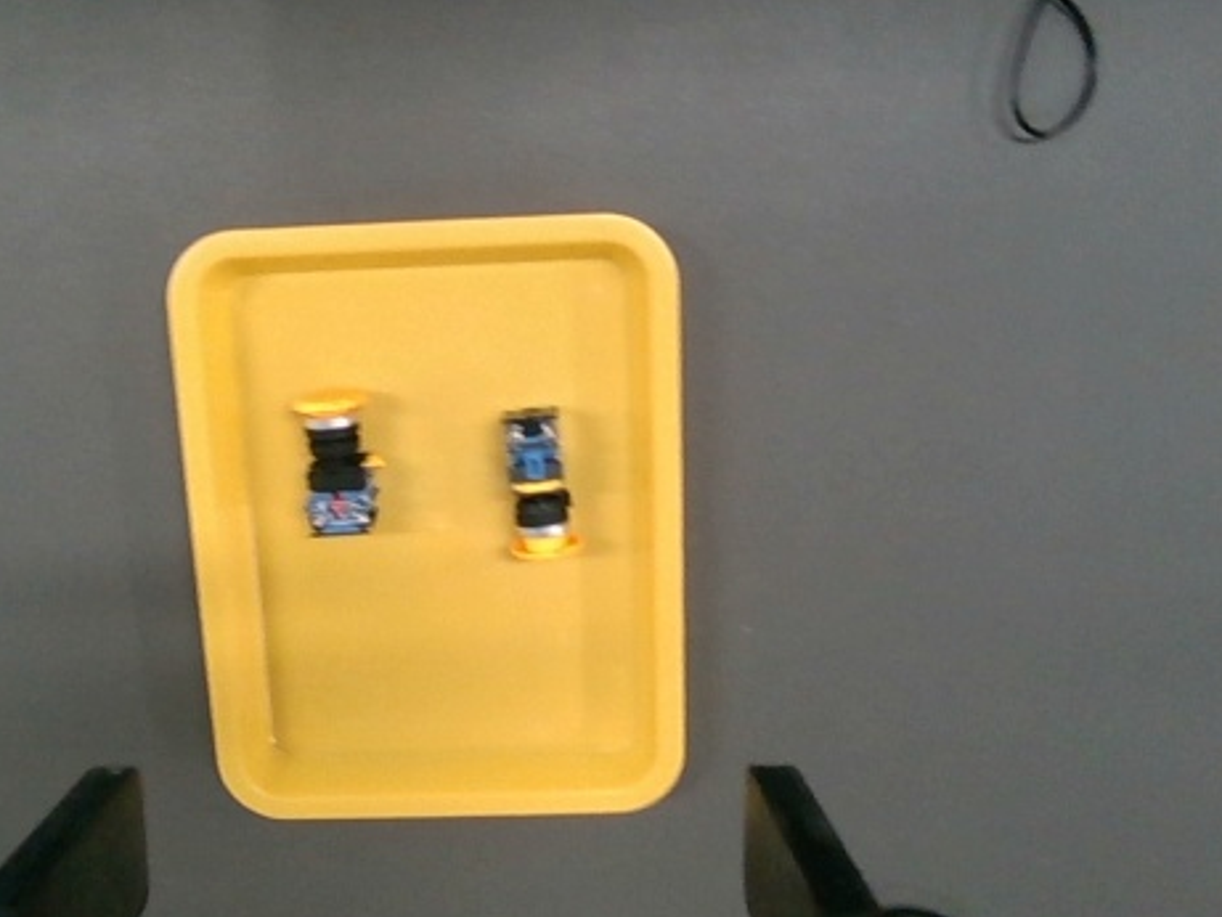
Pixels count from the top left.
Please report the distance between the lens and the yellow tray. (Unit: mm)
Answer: 601 mm
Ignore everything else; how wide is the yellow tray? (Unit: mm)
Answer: 265 mm
